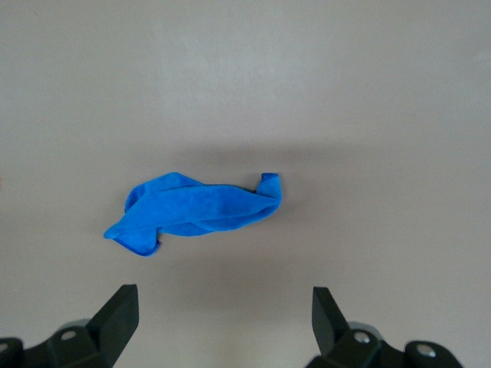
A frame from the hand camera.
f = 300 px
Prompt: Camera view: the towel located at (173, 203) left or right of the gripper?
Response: Left.

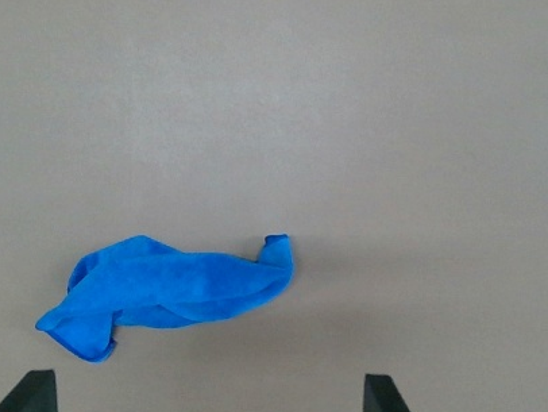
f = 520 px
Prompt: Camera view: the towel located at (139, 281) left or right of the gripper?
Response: Left.

